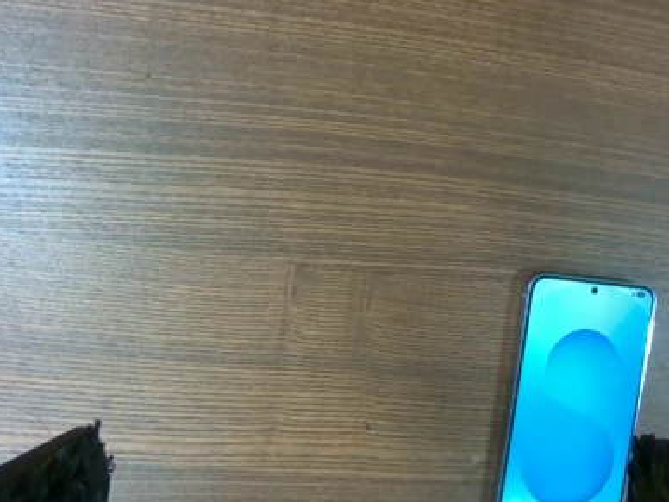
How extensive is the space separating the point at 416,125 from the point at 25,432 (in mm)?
230

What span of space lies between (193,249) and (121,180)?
44 mm

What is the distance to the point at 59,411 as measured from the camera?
263 mm

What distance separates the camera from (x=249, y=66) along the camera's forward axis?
10.34 inches

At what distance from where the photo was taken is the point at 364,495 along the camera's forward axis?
0.28 m

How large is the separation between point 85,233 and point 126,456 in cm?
10.5

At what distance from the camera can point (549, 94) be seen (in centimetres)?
27.5

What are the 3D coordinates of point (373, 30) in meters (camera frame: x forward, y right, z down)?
(0.266, 0.019, -0.104)

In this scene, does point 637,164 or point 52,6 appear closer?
point 52,6

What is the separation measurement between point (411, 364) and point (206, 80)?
16.6 cm

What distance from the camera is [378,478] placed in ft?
0.91

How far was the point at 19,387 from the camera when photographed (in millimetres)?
261

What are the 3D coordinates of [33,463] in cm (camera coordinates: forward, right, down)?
(7.9, -4.1, 2.9)

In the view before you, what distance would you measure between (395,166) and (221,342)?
11.8cm

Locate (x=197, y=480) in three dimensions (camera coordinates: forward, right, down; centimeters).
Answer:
(27.0, -6.5, 11.0)

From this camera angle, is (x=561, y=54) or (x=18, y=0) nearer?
(x=18, y=0)

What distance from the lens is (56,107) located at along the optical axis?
257 millimetres

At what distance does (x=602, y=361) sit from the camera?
276 mm

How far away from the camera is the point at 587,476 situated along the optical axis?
279 millimetres

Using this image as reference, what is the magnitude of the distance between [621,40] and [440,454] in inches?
9.13
